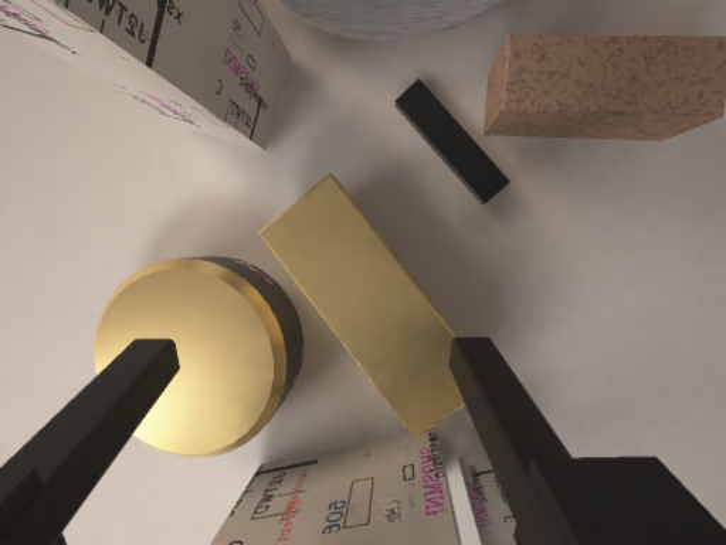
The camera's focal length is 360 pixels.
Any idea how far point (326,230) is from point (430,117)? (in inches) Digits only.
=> 2.9
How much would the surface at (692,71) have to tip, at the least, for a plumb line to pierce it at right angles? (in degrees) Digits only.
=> 0
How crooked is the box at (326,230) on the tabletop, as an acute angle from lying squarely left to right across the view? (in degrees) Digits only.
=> 53
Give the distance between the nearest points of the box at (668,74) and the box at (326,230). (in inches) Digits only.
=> 2.5
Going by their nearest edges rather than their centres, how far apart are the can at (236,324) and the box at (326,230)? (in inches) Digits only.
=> 0.7
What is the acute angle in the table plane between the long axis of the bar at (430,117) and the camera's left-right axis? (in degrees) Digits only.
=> 48
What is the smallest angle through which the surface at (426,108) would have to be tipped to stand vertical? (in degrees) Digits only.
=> 90
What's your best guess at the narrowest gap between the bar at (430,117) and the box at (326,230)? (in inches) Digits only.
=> 1.6
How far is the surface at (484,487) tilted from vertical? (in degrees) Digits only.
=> 0
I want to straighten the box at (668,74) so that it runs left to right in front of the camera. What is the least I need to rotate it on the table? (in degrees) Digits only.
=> 4
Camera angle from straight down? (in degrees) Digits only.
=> 7
